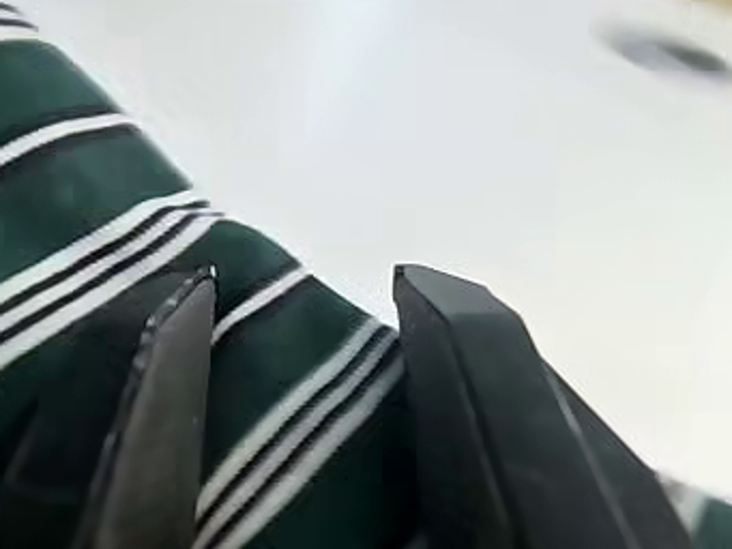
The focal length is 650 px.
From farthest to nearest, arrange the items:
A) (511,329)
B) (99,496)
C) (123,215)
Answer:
(123,215)
(511,329)
(99,496)

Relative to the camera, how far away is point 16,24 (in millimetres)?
125

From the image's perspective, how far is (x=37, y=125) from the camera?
0.11 metres

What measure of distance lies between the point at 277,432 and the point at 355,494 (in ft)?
0.04

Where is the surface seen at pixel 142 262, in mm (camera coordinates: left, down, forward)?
(36, -2, 102)

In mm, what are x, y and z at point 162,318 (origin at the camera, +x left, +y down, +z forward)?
(25, 5, 77)

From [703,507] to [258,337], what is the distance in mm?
63

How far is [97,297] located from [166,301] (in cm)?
2.3

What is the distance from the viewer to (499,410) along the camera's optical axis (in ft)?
0.21

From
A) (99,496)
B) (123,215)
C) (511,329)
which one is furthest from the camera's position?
(123,215)

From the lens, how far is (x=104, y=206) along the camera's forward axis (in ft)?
0.35

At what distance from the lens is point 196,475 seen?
83 mm

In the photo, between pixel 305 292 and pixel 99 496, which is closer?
pixel 99 496

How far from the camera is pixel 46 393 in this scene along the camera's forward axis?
0.06 meters

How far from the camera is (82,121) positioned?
0.377 feet

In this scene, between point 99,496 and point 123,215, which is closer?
point 99,496

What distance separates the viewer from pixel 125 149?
0.377 ft

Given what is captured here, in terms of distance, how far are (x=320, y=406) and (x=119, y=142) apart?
0.06m

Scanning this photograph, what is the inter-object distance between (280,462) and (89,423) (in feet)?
0.10

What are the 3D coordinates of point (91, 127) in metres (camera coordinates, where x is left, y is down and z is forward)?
(0.051, -0.027, 0.115)

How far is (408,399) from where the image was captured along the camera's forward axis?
0.306 ft

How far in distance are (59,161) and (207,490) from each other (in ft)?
0.21
